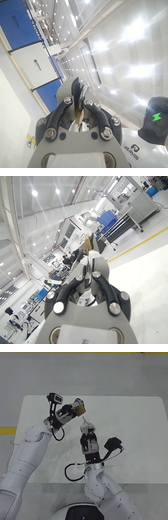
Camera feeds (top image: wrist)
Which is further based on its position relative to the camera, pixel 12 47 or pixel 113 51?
pixel 113 51

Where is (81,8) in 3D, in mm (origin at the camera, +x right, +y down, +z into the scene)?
(-206, -5448, 5140)

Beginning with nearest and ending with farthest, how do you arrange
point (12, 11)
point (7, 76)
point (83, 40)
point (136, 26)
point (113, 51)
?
point (7, 76) < point (12, 11) < point (136, 26) < point (113, 51) < point (83, 40)

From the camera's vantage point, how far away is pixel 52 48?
282.52 inches

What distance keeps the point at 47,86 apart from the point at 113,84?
16.944ft

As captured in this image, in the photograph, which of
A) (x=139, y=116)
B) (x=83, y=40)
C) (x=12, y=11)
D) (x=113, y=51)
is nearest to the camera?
(x=12, y=11)

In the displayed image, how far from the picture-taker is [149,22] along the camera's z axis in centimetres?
294.0

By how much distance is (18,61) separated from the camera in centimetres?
240.2

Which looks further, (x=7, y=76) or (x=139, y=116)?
(x=139, y=116)

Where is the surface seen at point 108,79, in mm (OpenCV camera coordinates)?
(2115, -385, 6516)

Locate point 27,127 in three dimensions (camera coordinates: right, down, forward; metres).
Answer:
(-0.399, 0.309, 0.503)

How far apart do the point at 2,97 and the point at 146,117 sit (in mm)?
861

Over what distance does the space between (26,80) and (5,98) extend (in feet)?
8.979

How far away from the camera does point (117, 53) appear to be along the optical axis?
191.70 inches

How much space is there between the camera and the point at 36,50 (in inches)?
98.31

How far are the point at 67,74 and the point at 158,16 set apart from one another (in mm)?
9355

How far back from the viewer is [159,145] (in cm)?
34.1

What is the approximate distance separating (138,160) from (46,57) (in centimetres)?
312.5

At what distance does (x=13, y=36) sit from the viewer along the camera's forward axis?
217.8 cm

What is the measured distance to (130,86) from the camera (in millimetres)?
5197

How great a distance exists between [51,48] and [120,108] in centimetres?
857.7

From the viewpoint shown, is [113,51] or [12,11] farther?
[113,51]

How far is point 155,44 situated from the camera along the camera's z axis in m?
3.145
